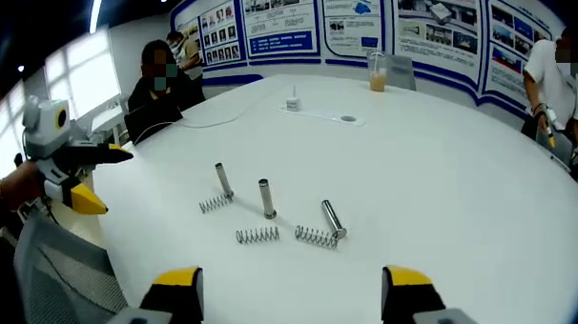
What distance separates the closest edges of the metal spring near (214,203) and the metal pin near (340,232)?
135 mm
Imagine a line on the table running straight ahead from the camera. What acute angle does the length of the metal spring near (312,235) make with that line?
64 deg
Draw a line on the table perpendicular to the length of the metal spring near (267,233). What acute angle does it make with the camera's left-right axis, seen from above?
86 deg
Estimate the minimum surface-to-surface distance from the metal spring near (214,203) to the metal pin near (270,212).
64 mm
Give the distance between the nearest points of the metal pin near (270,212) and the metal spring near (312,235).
38 mm
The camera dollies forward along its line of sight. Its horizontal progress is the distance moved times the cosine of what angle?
34 deg
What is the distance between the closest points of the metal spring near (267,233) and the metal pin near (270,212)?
15 mm
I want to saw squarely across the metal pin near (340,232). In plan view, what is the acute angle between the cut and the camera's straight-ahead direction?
75 deg
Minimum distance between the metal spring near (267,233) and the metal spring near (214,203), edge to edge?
65 mm
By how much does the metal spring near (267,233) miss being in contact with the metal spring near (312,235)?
19 mm
